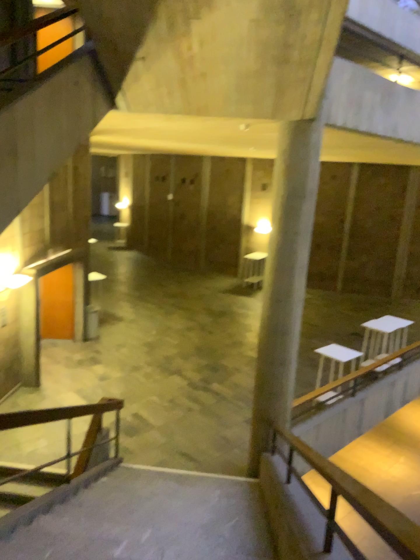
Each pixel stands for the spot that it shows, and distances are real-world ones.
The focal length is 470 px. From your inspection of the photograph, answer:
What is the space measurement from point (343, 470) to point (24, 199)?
2.92 m

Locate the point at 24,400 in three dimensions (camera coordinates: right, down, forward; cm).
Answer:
(-166, 113, 420)

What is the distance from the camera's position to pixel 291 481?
3574 millimetres

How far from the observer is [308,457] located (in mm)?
2619

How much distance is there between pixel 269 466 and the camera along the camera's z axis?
174 inches

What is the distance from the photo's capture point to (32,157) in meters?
3.71

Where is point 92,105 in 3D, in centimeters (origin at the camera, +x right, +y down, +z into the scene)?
(-119, -171, 475)

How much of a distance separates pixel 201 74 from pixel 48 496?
165 inches

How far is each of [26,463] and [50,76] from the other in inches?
126

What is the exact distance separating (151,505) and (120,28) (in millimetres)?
4319

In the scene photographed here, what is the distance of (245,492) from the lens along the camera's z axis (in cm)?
490

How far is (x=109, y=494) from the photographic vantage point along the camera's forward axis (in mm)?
4352

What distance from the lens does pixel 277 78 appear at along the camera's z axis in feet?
15.4

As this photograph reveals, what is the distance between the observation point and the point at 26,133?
3.57 m

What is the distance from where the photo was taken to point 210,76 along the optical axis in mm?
4824

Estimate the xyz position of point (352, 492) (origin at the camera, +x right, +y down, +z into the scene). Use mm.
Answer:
(554, 846, 1818)
